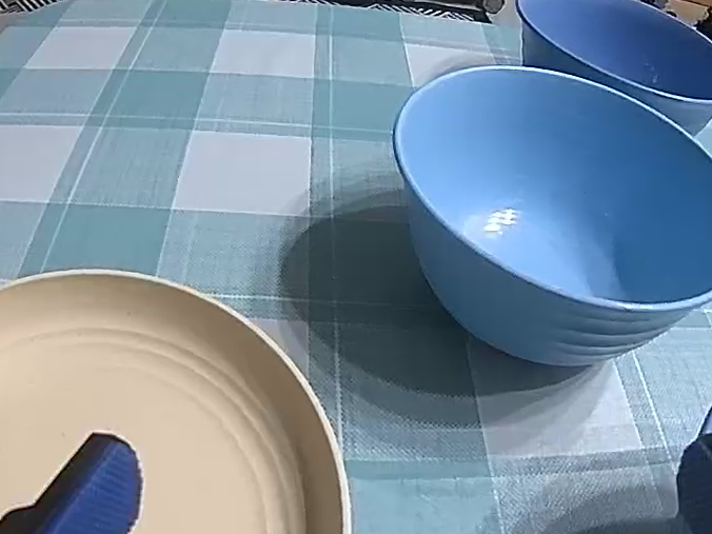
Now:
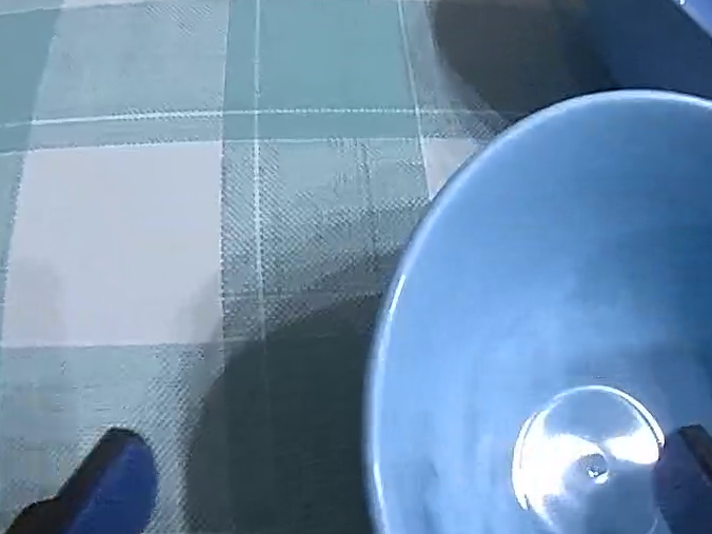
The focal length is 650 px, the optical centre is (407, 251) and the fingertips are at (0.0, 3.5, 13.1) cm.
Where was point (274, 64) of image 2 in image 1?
[341, 108]
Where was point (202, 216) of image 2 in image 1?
[298, 166]
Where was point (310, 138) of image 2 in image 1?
[363, 140]
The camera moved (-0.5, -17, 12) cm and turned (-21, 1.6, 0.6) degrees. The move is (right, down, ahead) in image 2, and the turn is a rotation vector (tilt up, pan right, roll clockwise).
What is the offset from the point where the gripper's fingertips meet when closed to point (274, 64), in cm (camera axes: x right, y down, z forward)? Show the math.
In image 1: (341, 108)
Lens distortion: small
With the camera's turn undone = (341, 108) rotated by (21, -1.6, -0.6) degrees = (306, -178)
Parallax in y = -178 - 64 = -242 px
Pixels from centre = -178 - 251 = -429 px
Depth = (focal length * move down - pixels from centre * move ahead) / parallax = (650 * (-17) - (-429) * 12) / (-242) = (-11050 - (-5148)) / (-242) = -5902 / (-242) = 24.4 cm
Right of the camera: about -5.2 cm
Down from the camera: about -7.4 cm
Offset = (right, down, depth) - fingertips = (-5.2, -7.4, 24.4) - (0.0, 3.5, 13.1) = (-5.2, -10.9, 11.3) cm
Would closing now pinch that exact spot? no
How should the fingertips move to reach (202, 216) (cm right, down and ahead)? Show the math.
In image 1: (298, 166)
Lens distortion: small
With the camera's turn undone = (298, 166) rotated by (21, -1.6, -0.6) degrees = (261, -101)
Parallax in y = -101 - 216 = -317 px
Pixels from centre = -101 - 251 = -352 px
Depth = (focal length * move down - pixels from centre * move ahead) / parallax = (650 * (-17) - (-352) * 12) / (-317) = (-11050 - (-4224)) / (-317) = -6826 / (-317) = 21.5 cm
Right of the camera: about -7.0 cm
Down from the camera: about -1.2 cm
Offset = (right, down, depth) - fingertips = (-7.0, -1.2, 21.5) - (0.0, 3.5, 13.1) = (-7.0, -4.7, 8.4) cm
Would closing now pinch that exact spot? no
